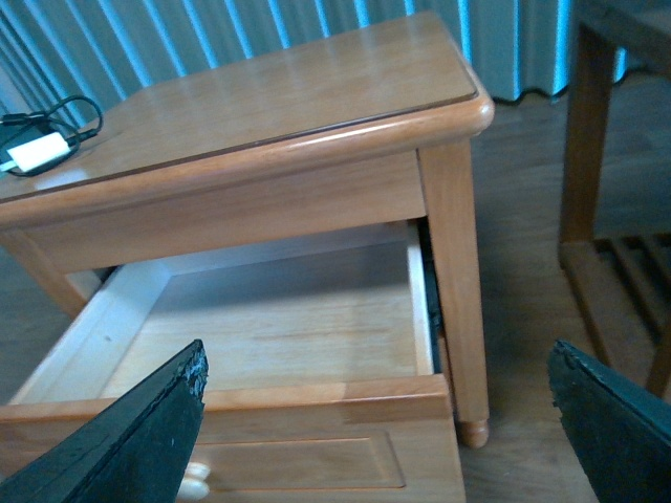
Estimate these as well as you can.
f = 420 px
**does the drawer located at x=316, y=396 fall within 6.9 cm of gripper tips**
no

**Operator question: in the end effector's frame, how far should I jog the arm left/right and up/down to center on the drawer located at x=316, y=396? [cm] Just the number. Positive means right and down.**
[-2, 12]

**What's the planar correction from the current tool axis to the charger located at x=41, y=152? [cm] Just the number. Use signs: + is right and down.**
[-29, 4]

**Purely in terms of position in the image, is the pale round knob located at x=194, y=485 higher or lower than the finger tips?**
lower

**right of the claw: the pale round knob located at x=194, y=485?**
no

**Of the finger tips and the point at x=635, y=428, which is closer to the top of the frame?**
the finger tips

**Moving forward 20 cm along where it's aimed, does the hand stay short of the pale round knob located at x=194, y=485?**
no

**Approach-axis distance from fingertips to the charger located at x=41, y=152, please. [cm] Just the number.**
32

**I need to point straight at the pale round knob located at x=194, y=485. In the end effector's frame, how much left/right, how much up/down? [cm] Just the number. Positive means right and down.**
[-11, 21]

